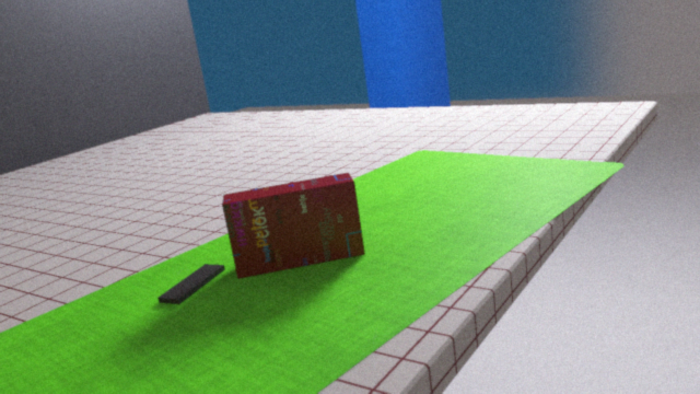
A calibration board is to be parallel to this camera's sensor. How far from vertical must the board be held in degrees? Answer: approx. 17 deg
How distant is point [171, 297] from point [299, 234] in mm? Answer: approx. 112 mm
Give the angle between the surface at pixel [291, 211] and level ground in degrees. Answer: approx. 90 deg
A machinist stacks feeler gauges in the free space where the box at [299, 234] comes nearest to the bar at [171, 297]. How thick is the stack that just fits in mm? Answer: approx. 11 mm
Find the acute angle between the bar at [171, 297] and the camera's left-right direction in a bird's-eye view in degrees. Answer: approx. 67 deg
